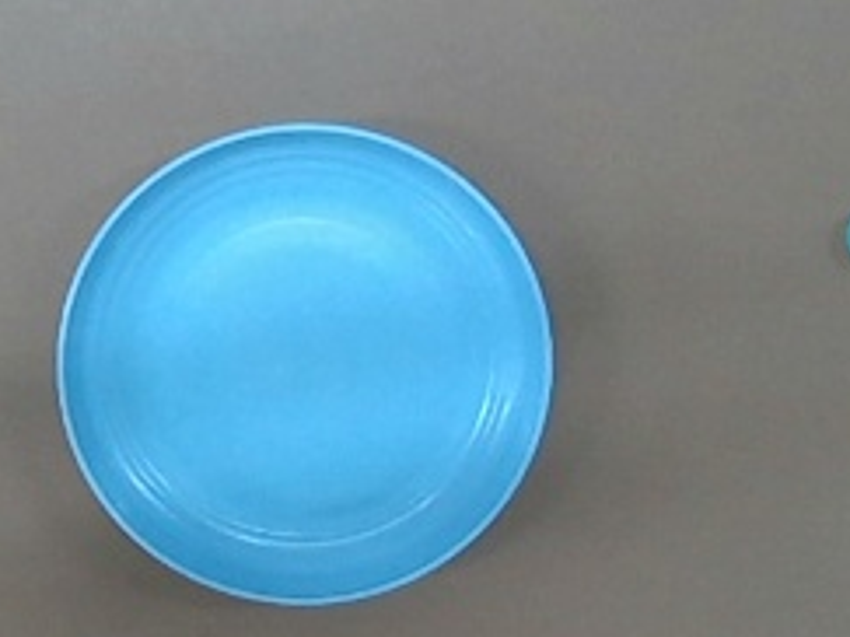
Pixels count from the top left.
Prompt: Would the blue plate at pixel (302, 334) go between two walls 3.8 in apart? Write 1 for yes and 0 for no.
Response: 0

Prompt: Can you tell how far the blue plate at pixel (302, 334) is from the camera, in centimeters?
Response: approximately 55.5 cm

